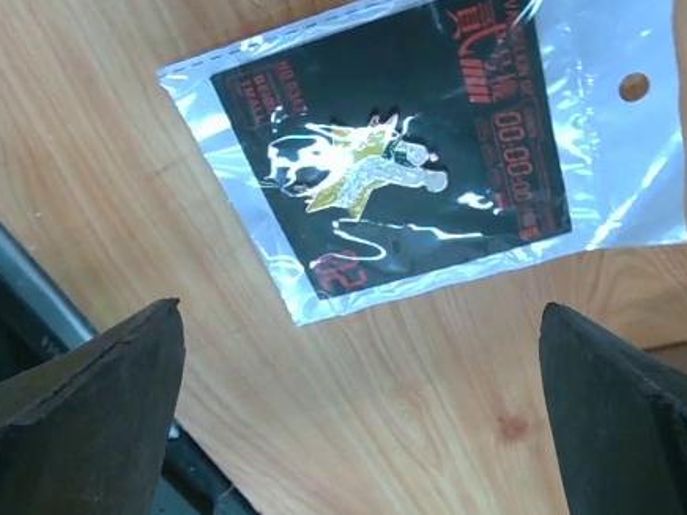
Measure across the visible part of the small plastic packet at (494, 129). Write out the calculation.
Real size ≈ 12.4 cm
Opposite edges: (242, 217), (676, 66)
Size in pixels = √((676 - 242)² + (217 - 66)²) = 460 px
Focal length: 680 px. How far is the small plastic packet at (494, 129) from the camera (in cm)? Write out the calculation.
Depth = focal length × real size / size in pixels = 680 × 12.4 / 460 = 18.3 cm
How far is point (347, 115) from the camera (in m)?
0.177
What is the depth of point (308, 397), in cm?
24.9
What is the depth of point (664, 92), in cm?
17.8
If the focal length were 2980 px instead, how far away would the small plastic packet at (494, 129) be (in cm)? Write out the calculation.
Depth = focal length × real size / size in pixels = 2980 × 12.4 / 460 = 80.3 cm
